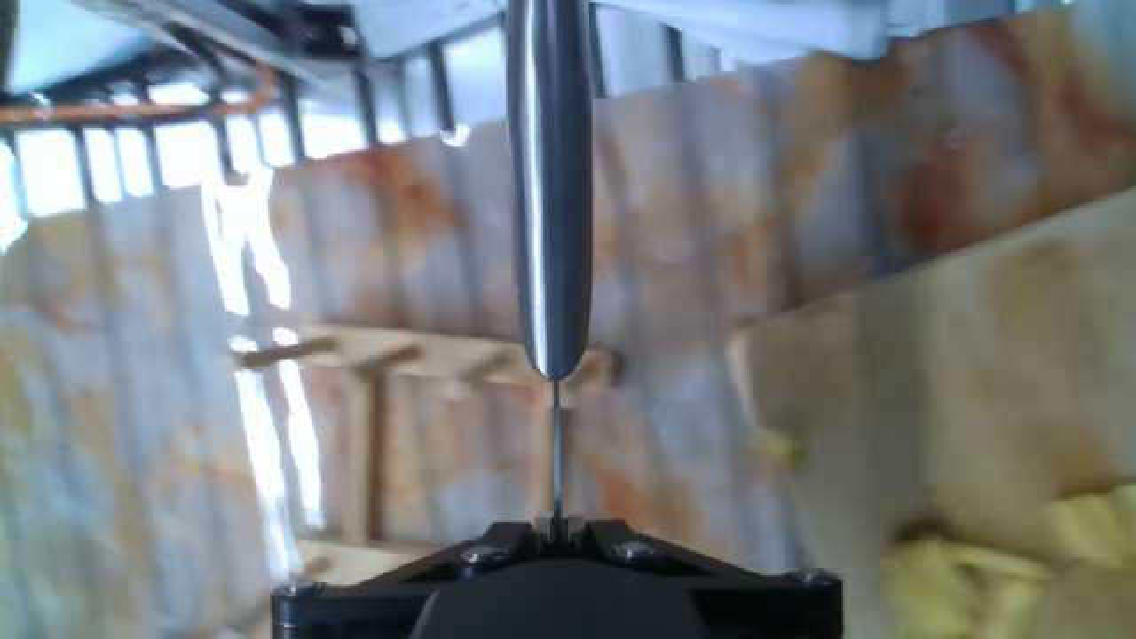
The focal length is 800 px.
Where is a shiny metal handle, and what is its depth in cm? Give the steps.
Pixel: (551, 89)
Endpoints: (517, 190), (591, 188)
Size in pixels = sqrt((591 - 517)^2 + (190 - 188)^2) = 74 px
Actual size: about 1.4 cm
Depth = focal length * actual size / size in pixels = 800 * 1.4 / 74 = 15.1 cm
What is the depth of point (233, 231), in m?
0.426
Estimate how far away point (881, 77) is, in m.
0.384
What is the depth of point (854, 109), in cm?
38.6
